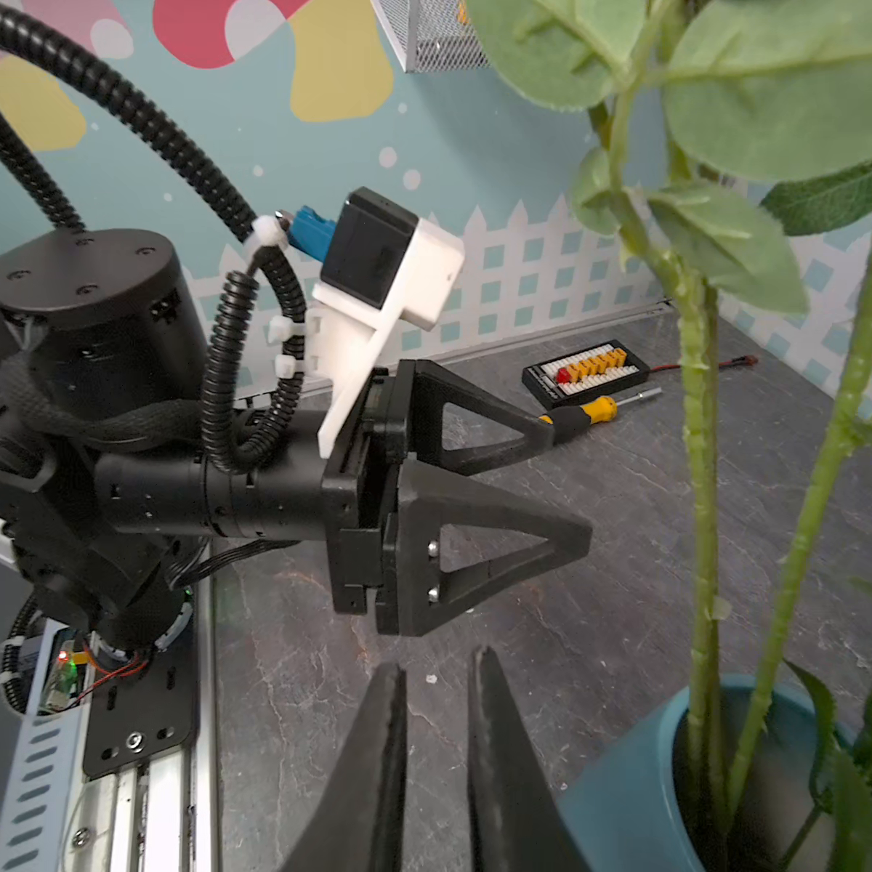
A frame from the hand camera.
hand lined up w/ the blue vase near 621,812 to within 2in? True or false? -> false
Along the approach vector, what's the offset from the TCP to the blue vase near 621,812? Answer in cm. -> approximately 2.8cm
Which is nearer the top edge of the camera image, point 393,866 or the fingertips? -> the fingertips
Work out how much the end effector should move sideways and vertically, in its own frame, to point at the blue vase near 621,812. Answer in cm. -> right 6.3cm, down 9.1cm
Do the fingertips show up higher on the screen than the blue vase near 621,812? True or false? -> true
